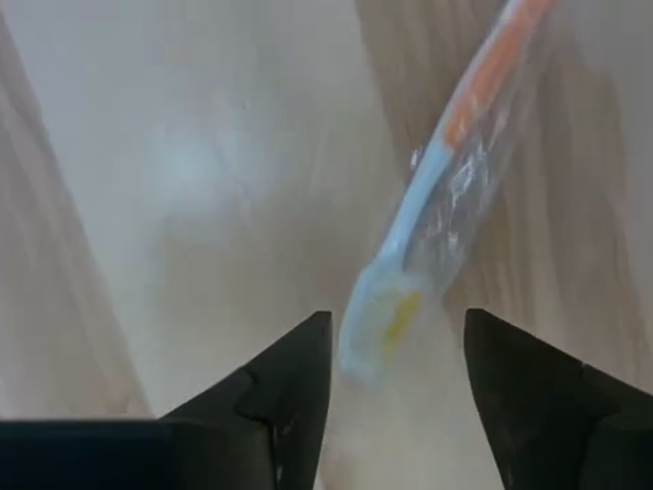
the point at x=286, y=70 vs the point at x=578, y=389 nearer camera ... the point at x=578, y=389
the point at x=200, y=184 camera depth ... 4.8 in
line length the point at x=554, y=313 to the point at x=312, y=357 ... 3.4 in
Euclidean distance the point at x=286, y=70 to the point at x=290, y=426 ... 3.5 in
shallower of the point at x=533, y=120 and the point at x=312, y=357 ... the point at x=312, y=357
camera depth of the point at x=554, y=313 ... 5.0 in
